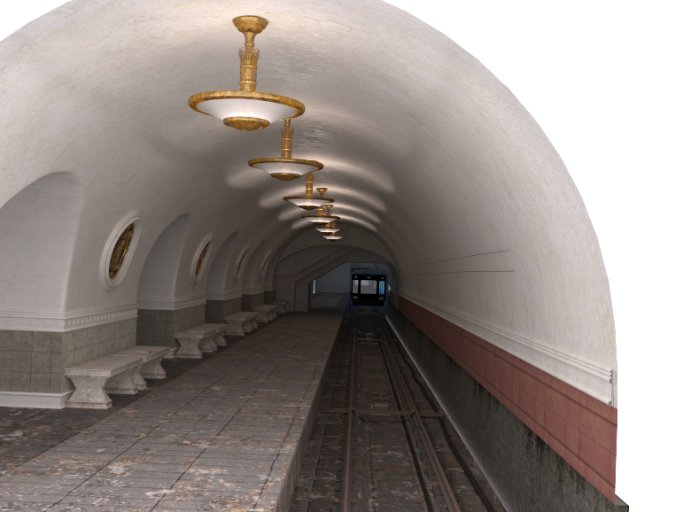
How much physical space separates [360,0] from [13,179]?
12.7 ft

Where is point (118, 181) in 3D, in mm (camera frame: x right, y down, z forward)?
(-2883, -967, 10148)

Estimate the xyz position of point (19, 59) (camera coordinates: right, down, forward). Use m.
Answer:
(-2.49, -1.52, 6.08)

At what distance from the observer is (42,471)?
692 centimetres

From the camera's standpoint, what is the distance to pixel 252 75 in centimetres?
676

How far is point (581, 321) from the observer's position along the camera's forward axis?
6.37 m

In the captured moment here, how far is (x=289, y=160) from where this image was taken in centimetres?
998

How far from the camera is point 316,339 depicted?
21570 millimetres

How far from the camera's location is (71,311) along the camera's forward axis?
1021 centimetres

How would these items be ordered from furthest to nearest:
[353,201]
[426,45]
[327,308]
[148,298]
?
[327,308], [353,201], [148,298], [426,45]

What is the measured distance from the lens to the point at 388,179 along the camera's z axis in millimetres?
14500

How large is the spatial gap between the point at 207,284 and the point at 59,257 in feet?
39.7

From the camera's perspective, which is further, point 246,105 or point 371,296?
point 371,296

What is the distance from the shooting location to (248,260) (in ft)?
91.4

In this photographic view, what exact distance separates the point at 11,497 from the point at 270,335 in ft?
53.7

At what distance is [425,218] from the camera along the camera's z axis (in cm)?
1495

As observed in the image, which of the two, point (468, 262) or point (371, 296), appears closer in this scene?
point (468, 262)

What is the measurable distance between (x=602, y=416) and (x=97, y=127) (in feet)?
18.8

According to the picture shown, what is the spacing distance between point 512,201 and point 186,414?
4.96 metres

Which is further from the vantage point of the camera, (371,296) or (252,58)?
(371,296)

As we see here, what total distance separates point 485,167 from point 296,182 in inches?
433

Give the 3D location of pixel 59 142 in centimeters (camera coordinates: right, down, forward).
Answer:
(-282, -114, 787)

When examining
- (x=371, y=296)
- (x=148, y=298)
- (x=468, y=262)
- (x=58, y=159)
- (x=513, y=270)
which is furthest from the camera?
(x=371, y=296)
